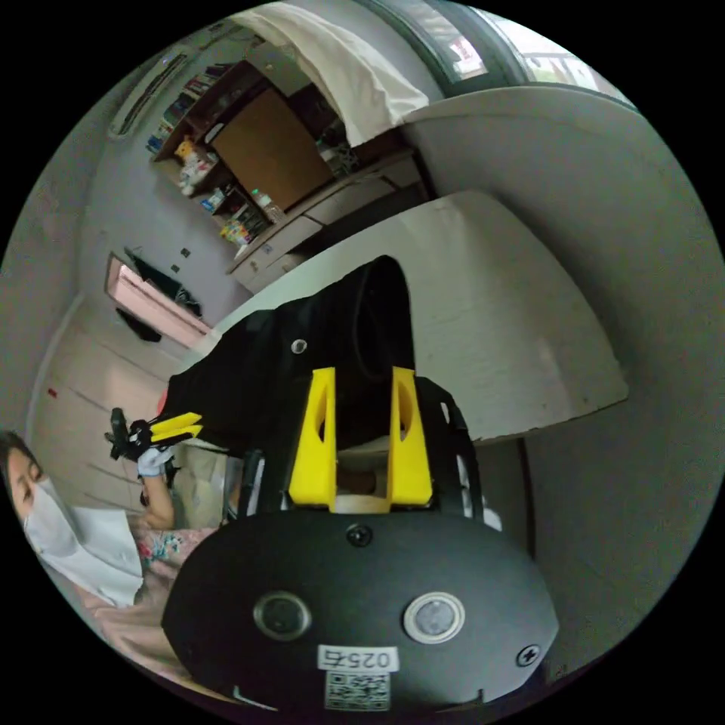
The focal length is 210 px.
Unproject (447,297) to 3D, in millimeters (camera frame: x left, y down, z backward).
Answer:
(-109, -98, -265)

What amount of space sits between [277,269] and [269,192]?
22.17 inches

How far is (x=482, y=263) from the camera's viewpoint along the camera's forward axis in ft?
0.845

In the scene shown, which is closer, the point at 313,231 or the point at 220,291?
the point at 313,231

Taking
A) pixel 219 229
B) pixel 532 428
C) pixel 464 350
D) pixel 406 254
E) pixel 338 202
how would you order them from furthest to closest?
1. pixel 219 229
2. pixel 338 202
3. pixel 406 254
4. pixel 464 350
5. pixel 532 428

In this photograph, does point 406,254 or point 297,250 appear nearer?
point 406,254

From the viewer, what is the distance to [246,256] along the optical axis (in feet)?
4.210

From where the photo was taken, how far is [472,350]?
220mm

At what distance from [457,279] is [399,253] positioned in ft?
0.458

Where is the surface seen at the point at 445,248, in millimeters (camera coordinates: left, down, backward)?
(-131, -202, -305)

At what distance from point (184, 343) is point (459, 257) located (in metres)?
4.444

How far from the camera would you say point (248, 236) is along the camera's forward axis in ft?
4.680

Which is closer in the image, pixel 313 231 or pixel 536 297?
pixel 536 297

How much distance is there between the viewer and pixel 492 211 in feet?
0.948

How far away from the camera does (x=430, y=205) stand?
1.252 feet

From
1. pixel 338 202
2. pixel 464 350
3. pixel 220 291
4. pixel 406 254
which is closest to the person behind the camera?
pixel 464 350

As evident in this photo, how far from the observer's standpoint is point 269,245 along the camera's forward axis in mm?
1229

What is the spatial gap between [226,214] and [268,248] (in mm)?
756

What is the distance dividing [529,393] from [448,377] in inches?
3.40

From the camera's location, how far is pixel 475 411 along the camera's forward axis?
0.193m

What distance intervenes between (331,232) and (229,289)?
1778 millimetres

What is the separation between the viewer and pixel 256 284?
1.513 m

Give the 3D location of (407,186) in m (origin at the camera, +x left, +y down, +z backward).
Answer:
(-0.228, -1.018, -0.914)
